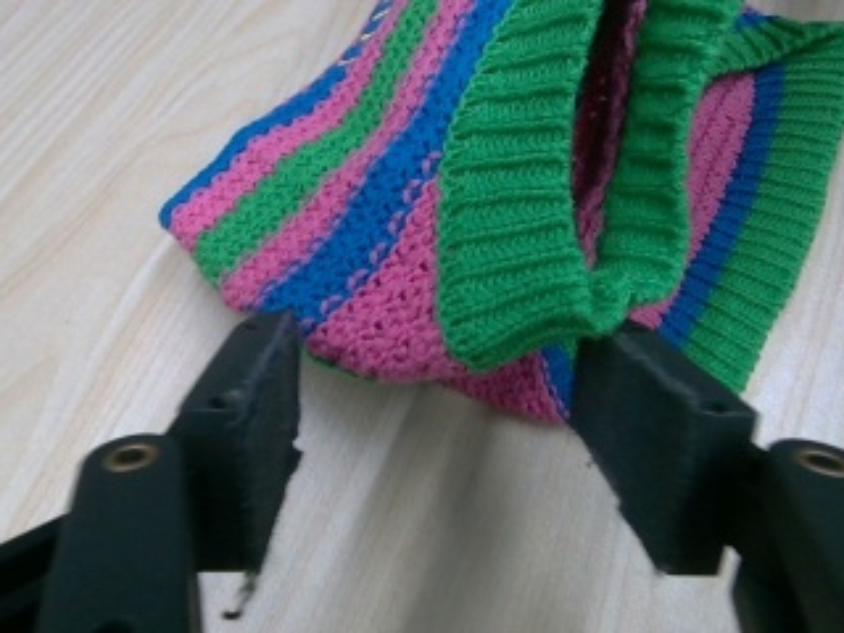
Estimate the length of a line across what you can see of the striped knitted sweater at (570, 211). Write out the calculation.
True size ~ 16.4 cm
Edges: (162, 211), (818, 211)
Size in the image = 818 - 162 = 656 px
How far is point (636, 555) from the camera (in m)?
0.121
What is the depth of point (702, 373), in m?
0.076
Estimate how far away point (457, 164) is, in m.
0.086
